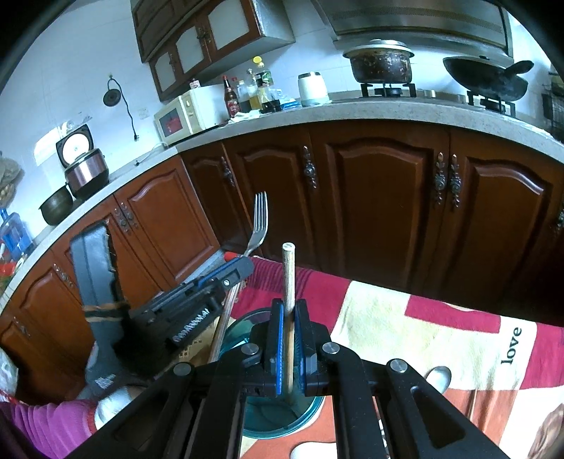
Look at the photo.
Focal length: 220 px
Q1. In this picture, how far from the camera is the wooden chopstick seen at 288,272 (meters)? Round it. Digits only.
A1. 0.12

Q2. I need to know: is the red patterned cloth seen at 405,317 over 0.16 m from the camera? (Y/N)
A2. Y

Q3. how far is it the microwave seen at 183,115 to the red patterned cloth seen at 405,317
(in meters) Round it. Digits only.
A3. 1.40

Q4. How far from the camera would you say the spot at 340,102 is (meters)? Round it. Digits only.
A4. 0.46

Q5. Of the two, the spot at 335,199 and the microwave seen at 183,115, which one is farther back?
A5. microwave seen at 183,115

